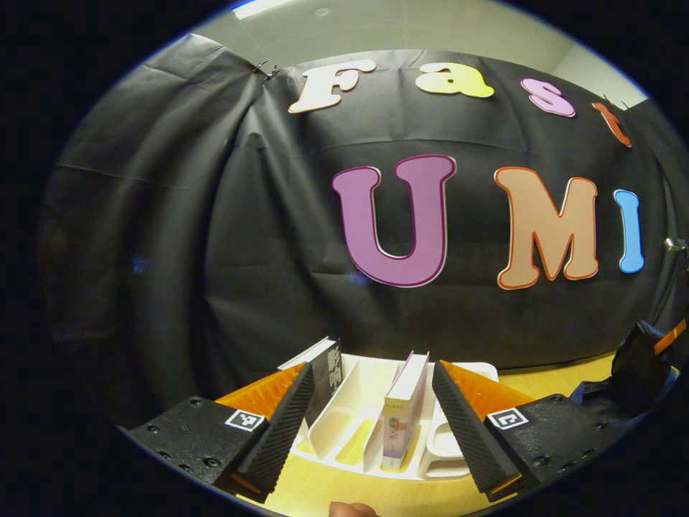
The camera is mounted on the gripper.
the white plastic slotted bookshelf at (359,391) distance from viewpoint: 41 cm
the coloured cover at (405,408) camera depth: 21 cm
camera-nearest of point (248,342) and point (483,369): point (483,369)
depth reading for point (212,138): 55 cm
